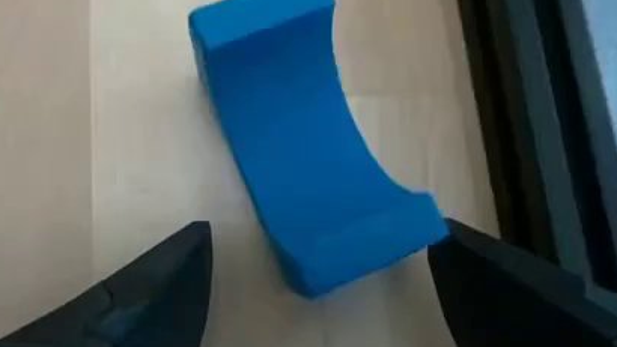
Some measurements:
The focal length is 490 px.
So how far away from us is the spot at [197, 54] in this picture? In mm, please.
approx. 111 mm

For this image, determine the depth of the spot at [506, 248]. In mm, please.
approx. 91 mm

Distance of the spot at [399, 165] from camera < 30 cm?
yes

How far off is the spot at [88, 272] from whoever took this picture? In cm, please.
approx. 11.4 cm

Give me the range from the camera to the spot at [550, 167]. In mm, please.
approx. 119 mm

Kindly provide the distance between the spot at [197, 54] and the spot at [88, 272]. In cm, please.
approx. 5.8 cm

